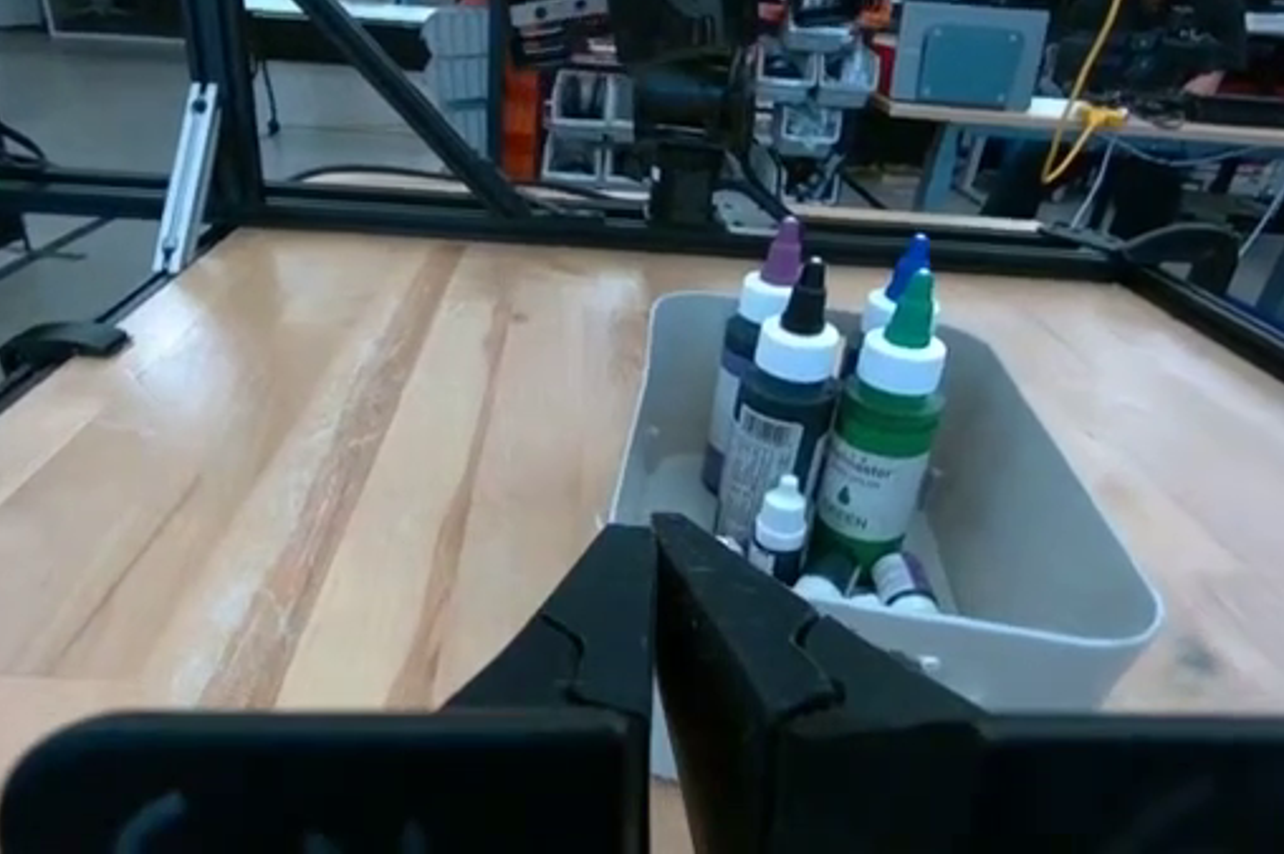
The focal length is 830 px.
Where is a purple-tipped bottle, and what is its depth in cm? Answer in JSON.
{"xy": [764, 286], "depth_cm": 31.7}
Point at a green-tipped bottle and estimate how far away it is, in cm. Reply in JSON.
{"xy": [888, 415], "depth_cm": 28.0}
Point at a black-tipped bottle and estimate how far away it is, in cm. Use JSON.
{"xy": [787, 387], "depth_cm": 28.5}
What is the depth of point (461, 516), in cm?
34.3
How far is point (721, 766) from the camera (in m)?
0.074
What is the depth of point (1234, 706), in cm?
27.8
